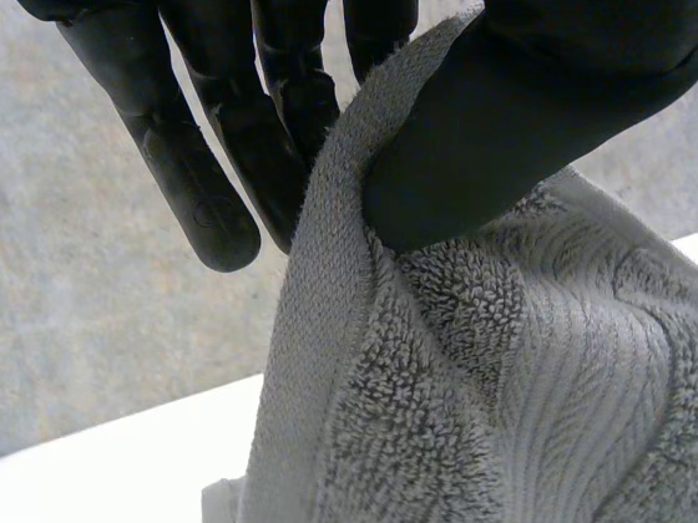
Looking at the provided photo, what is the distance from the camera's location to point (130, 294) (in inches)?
23.17

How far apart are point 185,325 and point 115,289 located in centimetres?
9.1

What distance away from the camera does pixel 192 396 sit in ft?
1.986

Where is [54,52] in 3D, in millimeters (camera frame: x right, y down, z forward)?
(-333, -236, 556)

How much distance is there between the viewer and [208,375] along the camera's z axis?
61.8 cm

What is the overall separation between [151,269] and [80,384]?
15.6cm

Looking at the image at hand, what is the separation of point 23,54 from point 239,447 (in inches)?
19.28

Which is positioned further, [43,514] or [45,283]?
[45,283]

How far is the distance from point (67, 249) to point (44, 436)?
21.8cm

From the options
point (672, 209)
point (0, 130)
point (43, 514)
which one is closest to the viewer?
point (43, 514)

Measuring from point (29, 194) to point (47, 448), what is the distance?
0.285m

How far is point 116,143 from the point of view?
578mm

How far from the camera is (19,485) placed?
1.541 ft

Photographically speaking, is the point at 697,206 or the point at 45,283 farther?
the point at 697,206

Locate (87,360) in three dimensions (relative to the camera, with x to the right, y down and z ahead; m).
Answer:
(-0.307, 0.117, 0.578)

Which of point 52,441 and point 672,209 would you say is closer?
point 52,441

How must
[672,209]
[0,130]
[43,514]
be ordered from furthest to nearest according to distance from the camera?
[672,209] > [0,130] > [43,514]

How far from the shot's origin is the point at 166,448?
1.533 feet

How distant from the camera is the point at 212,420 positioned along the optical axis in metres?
0.515

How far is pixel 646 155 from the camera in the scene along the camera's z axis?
81.3cm

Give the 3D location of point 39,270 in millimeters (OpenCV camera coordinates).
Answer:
(-352, 11, 561)

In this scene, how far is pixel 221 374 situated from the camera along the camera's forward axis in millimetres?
623

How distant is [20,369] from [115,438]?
0.472 ft
